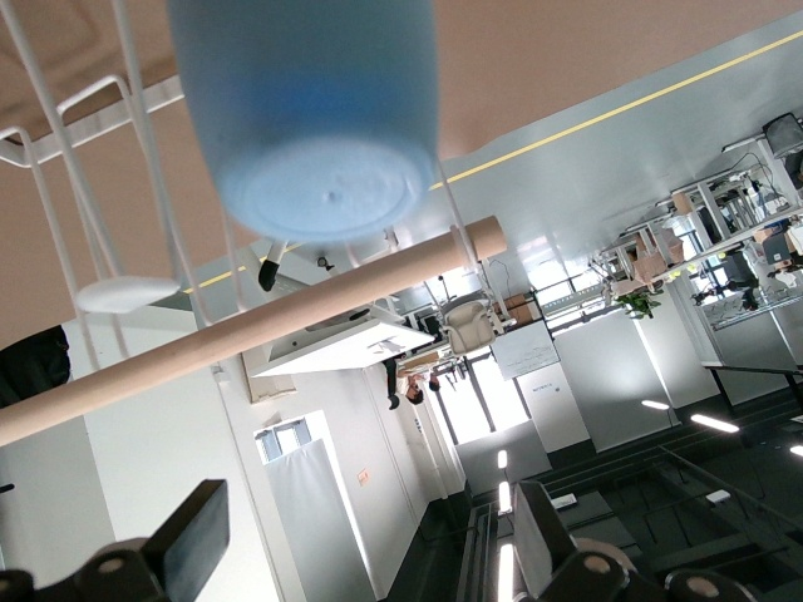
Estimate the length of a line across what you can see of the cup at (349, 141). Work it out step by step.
True size ≈ 7.3 cm
Edges: (200, 145), (437, 140)
Size in the image = sqrt((437 - 200)^2 + (145 - 140)^2) = 237 px
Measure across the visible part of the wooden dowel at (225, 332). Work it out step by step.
True size ≈ 1.3 cm
Edges: (221, 321), (234, 354)
Size in the image = sqrt((234 - 221)^2 + (354 - 321)^2) = 35 px
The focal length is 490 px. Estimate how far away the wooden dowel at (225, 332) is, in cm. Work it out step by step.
Distance from the camera = focal length * true size / size in the image = 490 * 1.3 / 35 = 18.2 cm
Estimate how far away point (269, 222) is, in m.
0.146
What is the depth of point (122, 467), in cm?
234.1
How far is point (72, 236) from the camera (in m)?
0.398
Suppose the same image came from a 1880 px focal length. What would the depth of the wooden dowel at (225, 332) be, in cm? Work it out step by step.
Distance from the camera = focal length * true size / size in the image = 1880 * 1.3 / 35 = 69.8 cm
